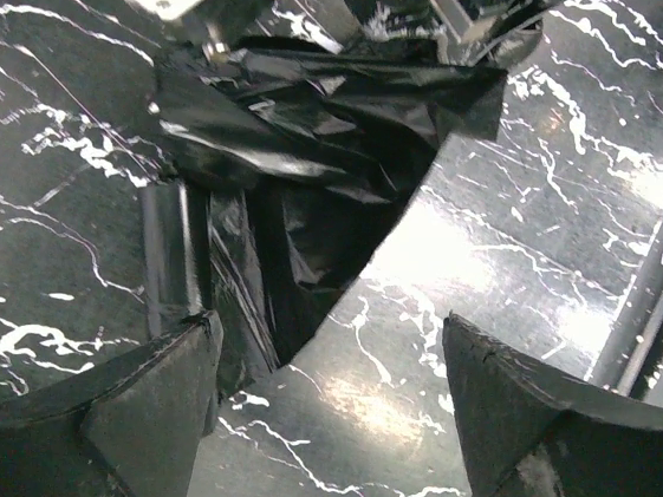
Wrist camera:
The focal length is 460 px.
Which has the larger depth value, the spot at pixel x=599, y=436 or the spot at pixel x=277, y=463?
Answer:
the spot at pixel x=277, y=463
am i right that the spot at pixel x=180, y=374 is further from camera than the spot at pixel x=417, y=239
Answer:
no
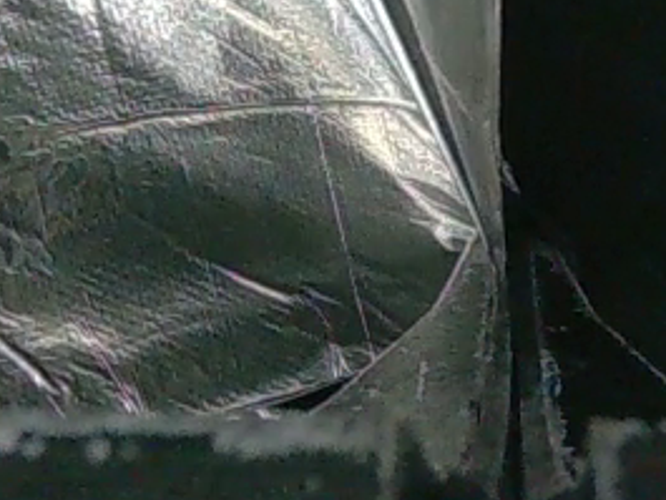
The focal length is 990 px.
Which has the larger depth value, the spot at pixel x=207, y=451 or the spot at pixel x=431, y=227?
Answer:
the spot at pixel x=431, y=227
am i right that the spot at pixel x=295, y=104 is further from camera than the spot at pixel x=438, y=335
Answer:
yes
